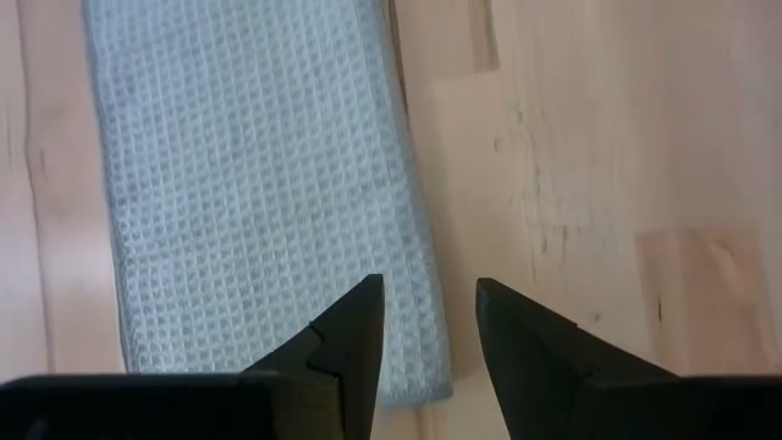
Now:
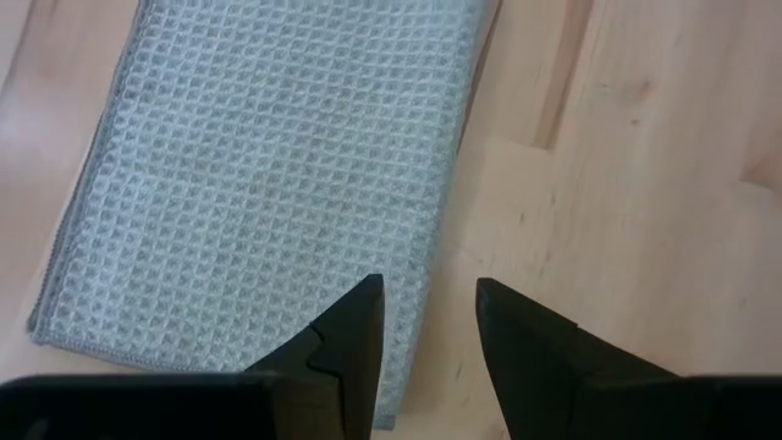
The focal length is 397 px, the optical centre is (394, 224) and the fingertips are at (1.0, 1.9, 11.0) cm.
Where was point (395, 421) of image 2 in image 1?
[452, 387]
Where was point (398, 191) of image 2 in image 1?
[365, 177]
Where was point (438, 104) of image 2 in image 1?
[364, 79]
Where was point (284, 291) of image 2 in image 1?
[308, 310]
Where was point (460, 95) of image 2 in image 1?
[380, 60]
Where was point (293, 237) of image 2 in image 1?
[297, 260]
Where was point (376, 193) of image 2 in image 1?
[348, 189]
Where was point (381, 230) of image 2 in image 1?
[366, 219]
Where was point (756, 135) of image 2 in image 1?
out of view
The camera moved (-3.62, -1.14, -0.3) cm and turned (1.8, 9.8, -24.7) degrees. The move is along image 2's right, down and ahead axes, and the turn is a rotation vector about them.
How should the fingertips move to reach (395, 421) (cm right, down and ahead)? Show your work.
Same point in image 1: (452, 387)
Lens distortion: small
With the camera's turn undone = (452, 387) rotated by (-1.8, -9.8, 24.7) degrees = (309, 397)
Disparity in x = 309 − 395 = -86 px
Pixels from centre = 309 − 394 = -85 px
Depth = (focal length × move right − pixels from centre × move ahead) / disparity = (397 × (-3.62) − (-85) × (-0.3)) / (-86) = (-1437.14 − 25.5) / (-86) = -1462.64 / (-86) = 17.0 cm
Right of the camera = (x − centre x) × depth / focal length = (395 − 394) × 17.0 / 397 = 0.0 cm
Down from the camera = (y − centre y) × depth / focal length = (421 − 224) × 17.0 / 397 = 8.4 cm
From the fingertips = (right, down, depth) − fingertips = (0.0, 8.4, 17.0) − (1.0, 1.9, 11.0) = (-1.0, 6.5, 6.0) cm
Between the fingers? no
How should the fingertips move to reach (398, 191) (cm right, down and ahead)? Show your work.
Same point in image 1: (365, 177)
Lens distortion: small
With the camera's turn undone = (365, 177) rotated by (-1.8, -9.8, 24.7) degrees = (318, 166)
Disparity in x = 318 − 398 = -80 px
Pixels from centre = 318 − 394 = -76 px
Depth = (focal length × move right − pixels from centre × move ahead) / disparity = (397 × (-3.62) − (-76) × (-0.3)) / (-80) = (-1437.14 − 22.8) / (-80) = -1459.94 / (-80) = 18.2 cm
Right of the camera = (x − centre x) × depth / focal length = (398 − 394) × 18.2 / 397 = 0.2 cm
Down from the camera = (y − centre y) × depth / focal length = (191 − 224) × 18.2 / 397 = -1.5 cm
From the fingertips = (right, down, depth) − fingertips = (0.2, -1.5, 18.2) − (1.0, 1.9, 11.0) = (-0.8, -3.4, 7.2) cm
Between the fingers? no
